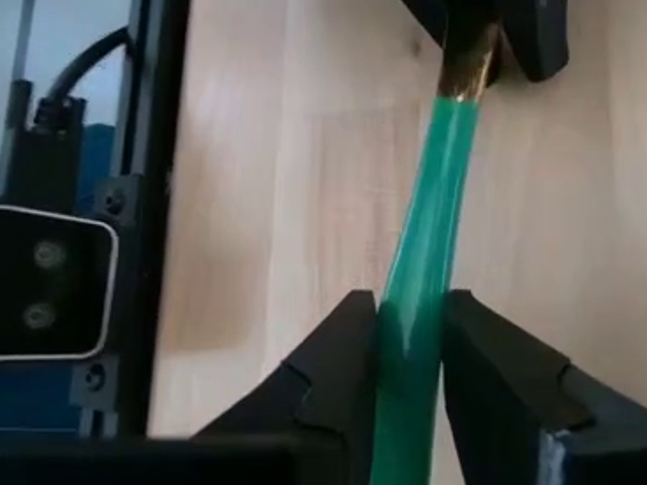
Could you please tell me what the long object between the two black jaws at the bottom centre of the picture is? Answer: A teal-green handle
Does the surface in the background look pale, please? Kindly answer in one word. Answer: Yes
dist the surface at x=575, y=316 to the green handle near x=411, y=313 in mm? Digits only. Answer: 43
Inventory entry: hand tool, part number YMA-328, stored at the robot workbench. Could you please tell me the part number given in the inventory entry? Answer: The part number is YMA-328.
Tell me how far into the scene the green handle near x=411, y=313 sits, measured from the camera. In mm, please. Digits only. Answer: 103
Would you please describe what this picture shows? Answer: Black gripper jaws hold a teal-green handle with a shiny brownish-gold section at its far end, above a light wooden surface with a black frame on the left.
